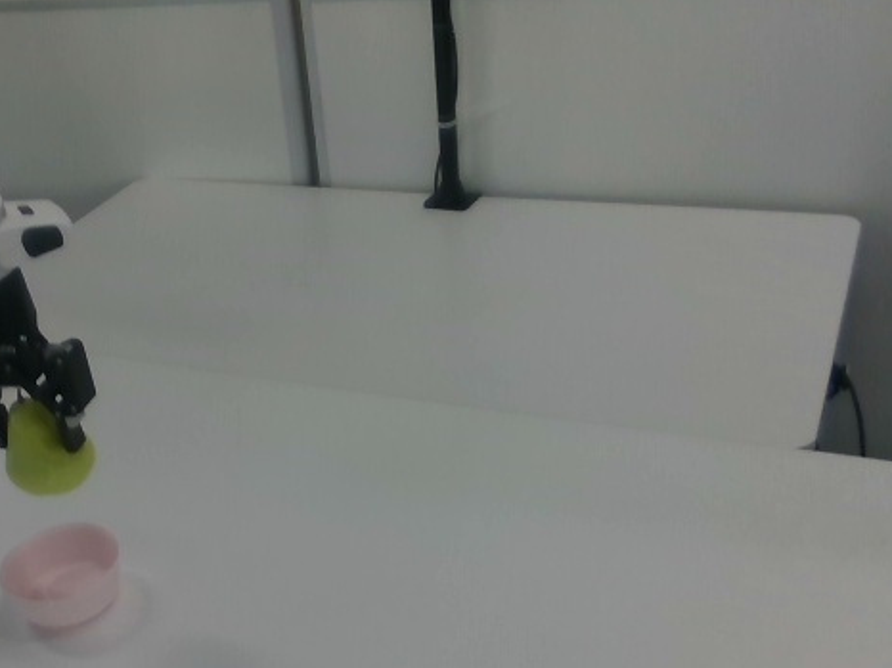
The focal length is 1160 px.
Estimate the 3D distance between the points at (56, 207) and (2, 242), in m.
0.06
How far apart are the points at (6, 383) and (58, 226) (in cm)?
15.0
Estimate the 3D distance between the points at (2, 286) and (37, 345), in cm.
6.2
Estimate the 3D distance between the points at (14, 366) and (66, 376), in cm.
4.5
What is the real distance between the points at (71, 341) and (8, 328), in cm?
5.3
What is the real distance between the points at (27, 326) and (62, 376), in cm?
4.9
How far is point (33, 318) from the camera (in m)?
0.96
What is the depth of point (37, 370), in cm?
96.9
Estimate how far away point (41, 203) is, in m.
0.94
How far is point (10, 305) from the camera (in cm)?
92.9
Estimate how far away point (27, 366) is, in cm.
96.6
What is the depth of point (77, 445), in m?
1.01
